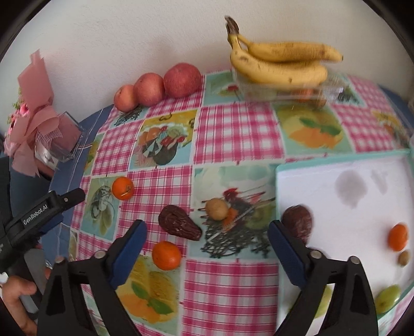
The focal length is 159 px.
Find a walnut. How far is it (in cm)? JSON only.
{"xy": [216, 209], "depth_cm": 16.5}
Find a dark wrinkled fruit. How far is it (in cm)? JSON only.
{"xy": [178, 222], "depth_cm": 16.6}
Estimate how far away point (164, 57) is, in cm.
28.4
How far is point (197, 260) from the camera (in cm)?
16.7
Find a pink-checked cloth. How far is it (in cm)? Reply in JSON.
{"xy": [233, 135], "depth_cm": 21.7}
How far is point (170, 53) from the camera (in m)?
0.273
